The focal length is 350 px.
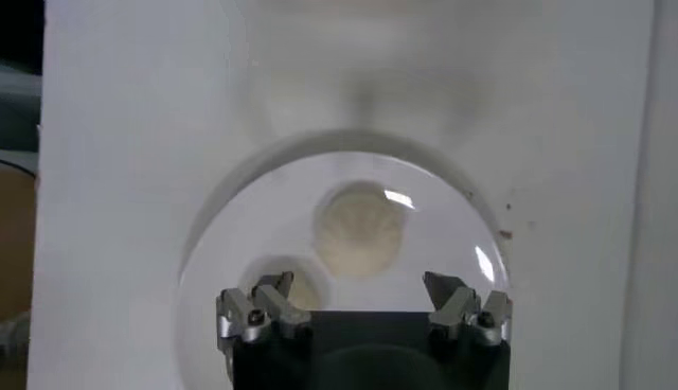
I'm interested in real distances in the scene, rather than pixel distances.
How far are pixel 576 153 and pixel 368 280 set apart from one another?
261mm

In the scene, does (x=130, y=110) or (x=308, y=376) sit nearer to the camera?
(x=308, y=376)

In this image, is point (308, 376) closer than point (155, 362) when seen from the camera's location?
Yes

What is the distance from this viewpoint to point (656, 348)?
0.375 metres

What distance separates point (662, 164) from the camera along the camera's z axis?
0.371 meters

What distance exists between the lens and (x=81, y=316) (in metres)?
0.314

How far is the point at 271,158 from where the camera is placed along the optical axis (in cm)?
32.9

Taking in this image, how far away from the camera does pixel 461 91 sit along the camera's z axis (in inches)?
13.73

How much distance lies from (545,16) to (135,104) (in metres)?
0.413

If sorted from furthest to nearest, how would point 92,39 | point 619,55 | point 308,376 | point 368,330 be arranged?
point 619,55 > point 92,39 > point 368,330 > point 308,376

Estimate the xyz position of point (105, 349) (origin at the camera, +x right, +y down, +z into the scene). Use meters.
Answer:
(-0.220, 0.141, 0.318)

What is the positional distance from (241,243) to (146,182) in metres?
0.103

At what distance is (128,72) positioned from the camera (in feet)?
1.017

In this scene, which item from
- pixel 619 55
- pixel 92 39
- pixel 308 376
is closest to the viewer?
pixel 308 376

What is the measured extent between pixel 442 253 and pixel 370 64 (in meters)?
0.199

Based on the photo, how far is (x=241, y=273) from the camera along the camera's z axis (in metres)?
0.321

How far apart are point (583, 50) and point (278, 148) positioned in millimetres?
335

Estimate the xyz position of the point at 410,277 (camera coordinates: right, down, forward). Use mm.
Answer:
(67, 80, 346)

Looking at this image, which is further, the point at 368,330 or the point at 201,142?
the point at 201,142

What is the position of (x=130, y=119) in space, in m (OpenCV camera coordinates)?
(-0.192, -0.070, 0.312)

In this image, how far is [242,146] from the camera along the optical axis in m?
0.325

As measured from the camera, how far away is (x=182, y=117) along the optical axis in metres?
0.317

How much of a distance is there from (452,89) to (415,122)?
0.167 feet
